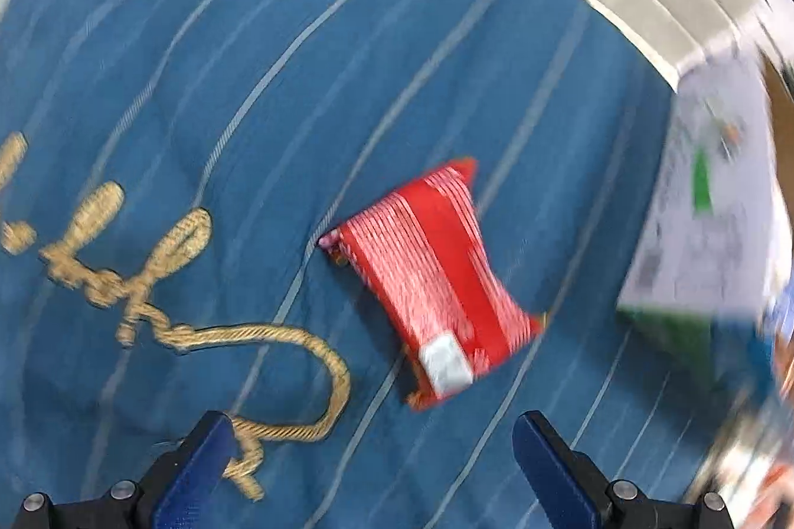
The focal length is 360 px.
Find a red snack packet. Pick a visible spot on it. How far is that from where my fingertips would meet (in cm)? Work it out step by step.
Where the fingertips would meet: pixel (370, 403), depth ≈ 13.1 cm
Red snack packet: pixel (416, 251), depth ≈ 14.9 cm
Ahead = object depth - fingertip depth = 14.9 - 13.1 = 1.8 cm
Right of the fingertips ≈ 1.9 cm
Down from the fingertips ≈ -5.9 cm
Distance = sqrt(ahead^2 + right^2 + down^2) = sqrt(1.8^2 + 1.9^2 + (-5.9)^2) = 6.5 cm
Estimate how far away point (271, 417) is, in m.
0.165
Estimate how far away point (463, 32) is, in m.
0.162
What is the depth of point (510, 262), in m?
0.176
